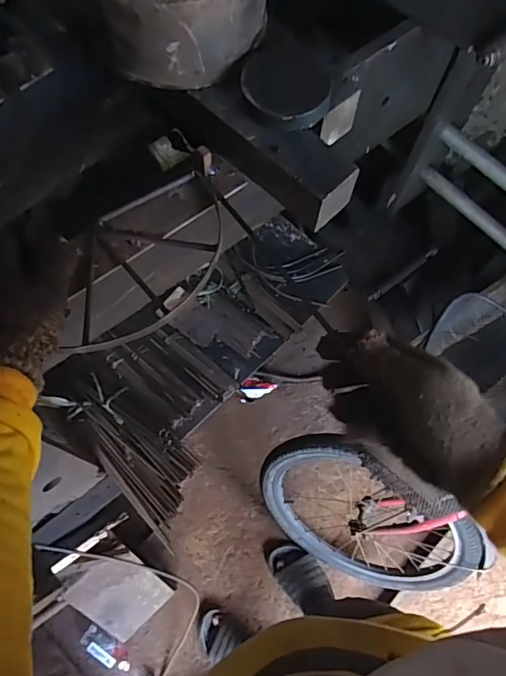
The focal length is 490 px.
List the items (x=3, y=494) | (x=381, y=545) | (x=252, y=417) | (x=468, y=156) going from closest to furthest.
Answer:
(x=3, y=494) < (x=468, y=156) < (x=381, y=545) < (x=252, y=417)

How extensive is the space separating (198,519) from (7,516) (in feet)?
3.390

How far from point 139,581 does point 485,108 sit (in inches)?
50.10

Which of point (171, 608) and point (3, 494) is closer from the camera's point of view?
point (3, 494)

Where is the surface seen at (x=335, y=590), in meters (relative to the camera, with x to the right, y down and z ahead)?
(0.204, 0.627, 1.202)

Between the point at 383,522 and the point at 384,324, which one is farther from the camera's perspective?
the point at 384,324

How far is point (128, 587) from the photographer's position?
3.481ft

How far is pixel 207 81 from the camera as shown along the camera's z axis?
0.457 m

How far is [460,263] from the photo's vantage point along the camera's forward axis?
123.5 centimetres

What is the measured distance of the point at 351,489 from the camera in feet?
4.200

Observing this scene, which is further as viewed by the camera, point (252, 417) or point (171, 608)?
point (252, 417)

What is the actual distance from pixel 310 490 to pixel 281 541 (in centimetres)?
14.8

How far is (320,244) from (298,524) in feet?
2.232

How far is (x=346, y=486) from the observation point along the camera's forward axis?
4.194 ft

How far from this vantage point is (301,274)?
107.0 cm

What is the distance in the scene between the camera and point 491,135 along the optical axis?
3.659ft

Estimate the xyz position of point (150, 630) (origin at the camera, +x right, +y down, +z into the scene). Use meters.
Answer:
(-0.249, 0.708, 1.161)

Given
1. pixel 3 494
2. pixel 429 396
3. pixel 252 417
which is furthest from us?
pixel 252 417

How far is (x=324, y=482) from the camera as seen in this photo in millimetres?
1280

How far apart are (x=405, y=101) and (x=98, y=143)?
16.82 inches

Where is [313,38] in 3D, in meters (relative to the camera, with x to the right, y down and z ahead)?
(0.106, -0.525, 0.894)

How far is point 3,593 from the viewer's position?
257mm

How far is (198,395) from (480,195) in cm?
80.5
